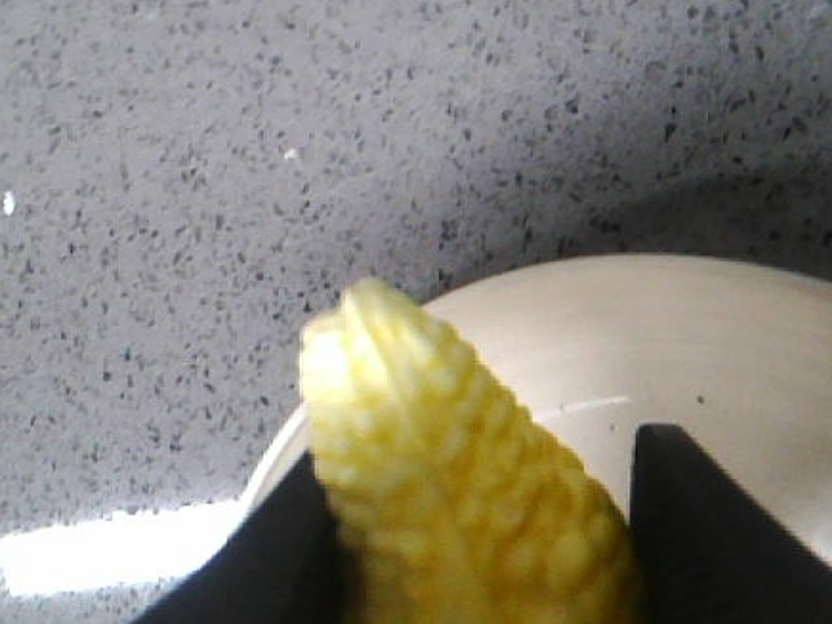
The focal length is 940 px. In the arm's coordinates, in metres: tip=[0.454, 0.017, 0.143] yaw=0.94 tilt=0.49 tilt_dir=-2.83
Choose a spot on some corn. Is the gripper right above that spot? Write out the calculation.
Corn: pixel (493, 619)
Where the gripper would land: (499, 490)
Gap right in the picture ≈ 0.009 m
Gap up in the picture ≈ -0.004 m
Picture right, in the arm's axes = (cos(yaw), sin(yaw)) = (cos(0.94), sin(0.94)) = (0.590, 0.808)
Picture up, in the arm's axes = (-sin(yaw), cos(yaw)) = (-0.808, 0.590)
Move = gap right × picture right + gap up × picture up = 0.009 × (0.590, 0.808) + (-0.004) × (-0.808, 0.590) = (0.009, 0.005) m
Target = tip + move = (0.454, 0.017) + (0.009, 0.005) = (0.463, 0.022) m
Distance to move = √(0.009² + 0.005²) = 0.010 m
Lined up (within 0.02 m)? 0.010 < 0.02, so yes
